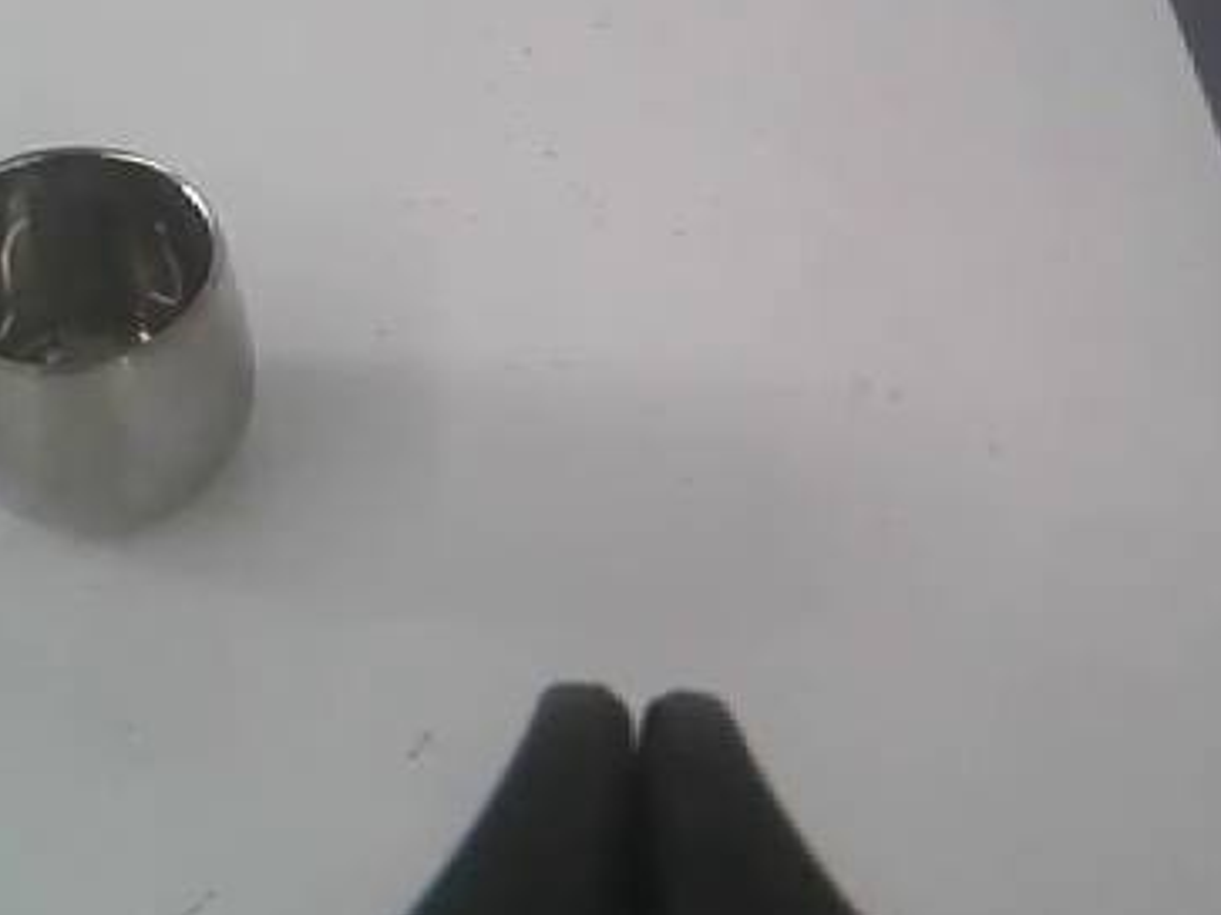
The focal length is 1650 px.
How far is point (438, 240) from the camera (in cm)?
49.2
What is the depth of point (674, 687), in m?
0.411
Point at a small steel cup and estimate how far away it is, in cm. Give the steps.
Pixel: (75, 290)
Endpoints: (37, 151), (130, 527)
Span in pixels = sqrt((130 - 37)**2 + (527 - 151)**2) = 387 px
Real span ~ 9.2 cm
Depth = focal length * real span / span in pixels = 1650 * 9.2 / 387 = 39.2 cm
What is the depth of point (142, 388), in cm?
37.2
